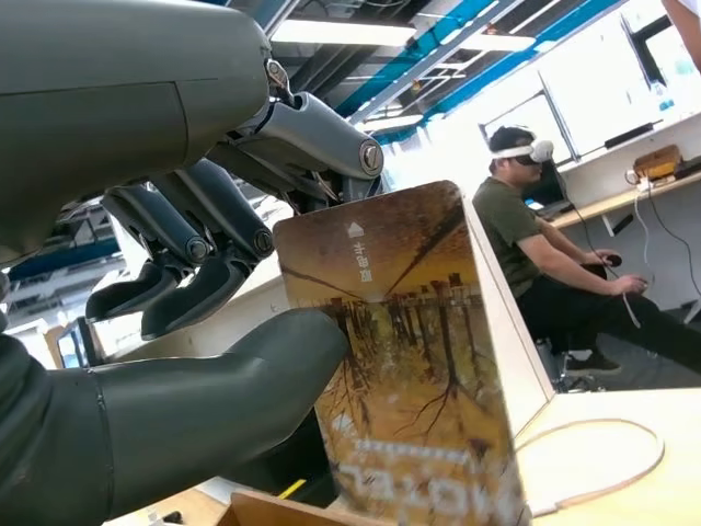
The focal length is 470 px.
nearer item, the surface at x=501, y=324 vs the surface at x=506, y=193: The surface at x=501, y=324
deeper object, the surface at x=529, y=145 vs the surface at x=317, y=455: The surface at x=529, y=145
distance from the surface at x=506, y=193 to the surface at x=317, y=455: 1.53 metres
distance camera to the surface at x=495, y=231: 1.83 metres
